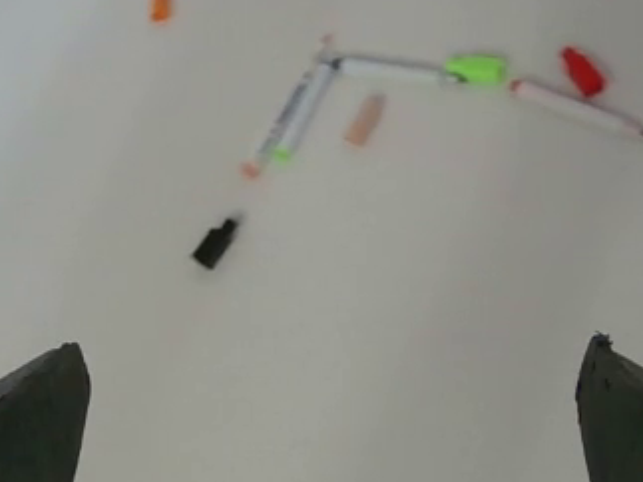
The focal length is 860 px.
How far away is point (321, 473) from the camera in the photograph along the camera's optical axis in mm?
464

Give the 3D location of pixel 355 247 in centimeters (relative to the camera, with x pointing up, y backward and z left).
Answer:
(-0.4, -51.2, -2.1)

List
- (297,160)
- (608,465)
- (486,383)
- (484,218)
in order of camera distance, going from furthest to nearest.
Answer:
(297,160), (484,218), (486,383), (608,465)

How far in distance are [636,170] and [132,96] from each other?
1.109 ft

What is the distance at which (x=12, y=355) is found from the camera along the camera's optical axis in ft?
1.790

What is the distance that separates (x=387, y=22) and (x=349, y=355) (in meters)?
0.228

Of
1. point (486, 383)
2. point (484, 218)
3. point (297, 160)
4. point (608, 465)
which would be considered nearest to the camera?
point (608, 465)

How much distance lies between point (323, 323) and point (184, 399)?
0.093 meters

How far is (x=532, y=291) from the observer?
47.3 centimetres

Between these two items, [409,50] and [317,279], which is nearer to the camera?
[317,279]

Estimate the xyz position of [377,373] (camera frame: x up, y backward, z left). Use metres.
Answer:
(-0.074, -0.478, -0.031)

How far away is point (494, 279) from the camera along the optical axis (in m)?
0.482

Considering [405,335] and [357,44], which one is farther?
[357,44]

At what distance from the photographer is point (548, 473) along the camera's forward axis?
0.433m

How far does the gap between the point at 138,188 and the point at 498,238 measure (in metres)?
0.239

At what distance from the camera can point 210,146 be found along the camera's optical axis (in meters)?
0.570

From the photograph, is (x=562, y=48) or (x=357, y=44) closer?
(x=562, y=48)

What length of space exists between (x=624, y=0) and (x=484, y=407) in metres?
0.270

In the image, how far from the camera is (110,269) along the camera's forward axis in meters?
0.552

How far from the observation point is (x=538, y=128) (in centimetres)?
51.2

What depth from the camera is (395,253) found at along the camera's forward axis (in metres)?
0.504

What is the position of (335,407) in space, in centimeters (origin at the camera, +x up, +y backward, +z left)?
(-9.3, -47.6, -0.8)

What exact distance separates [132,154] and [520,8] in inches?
10.73
